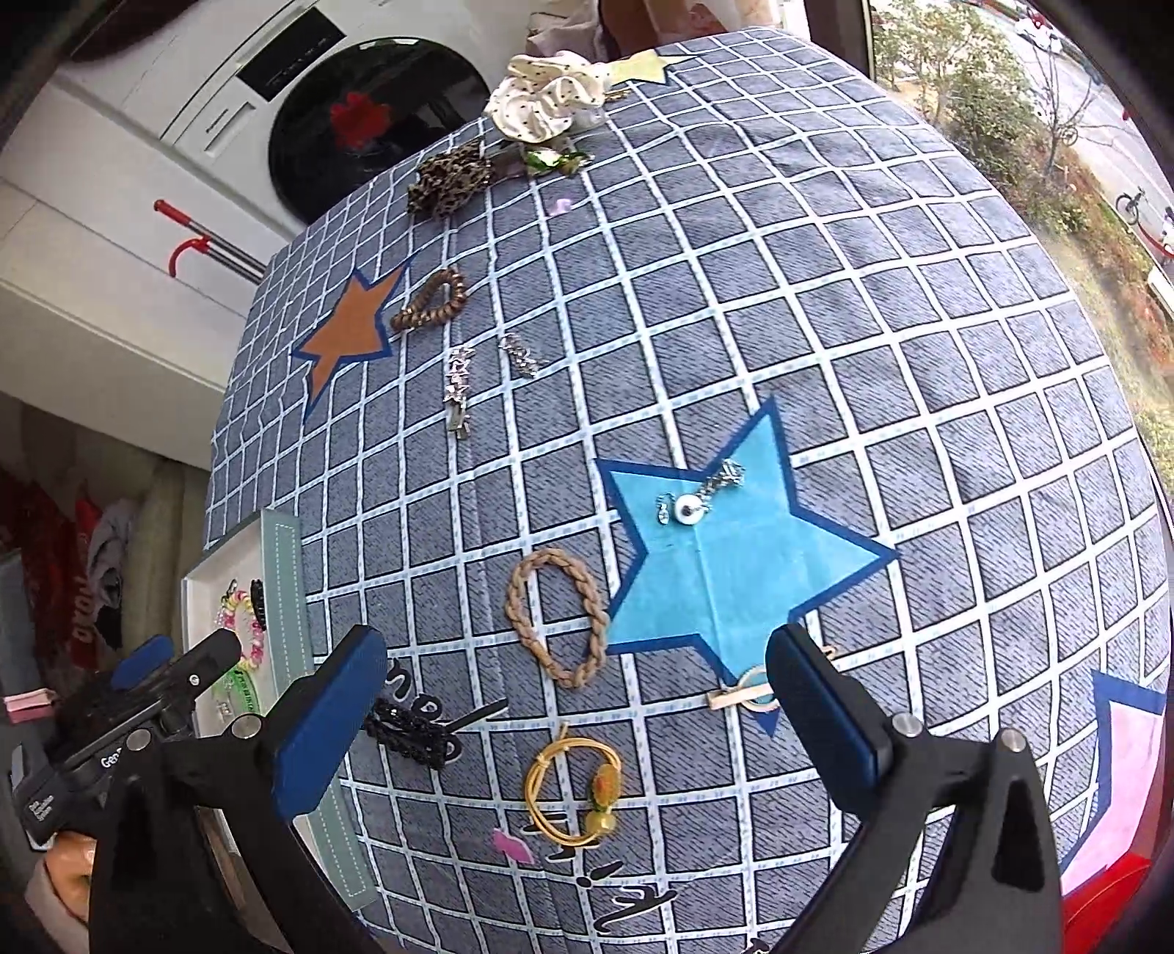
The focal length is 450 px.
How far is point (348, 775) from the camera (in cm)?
22.9
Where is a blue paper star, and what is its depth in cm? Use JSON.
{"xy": [715, 584], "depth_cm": 17.7}
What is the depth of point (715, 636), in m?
0.172
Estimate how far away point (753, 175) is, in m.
0.213
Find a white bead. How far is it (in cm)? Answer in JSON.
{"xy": [687, 508], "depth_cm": 18.5}
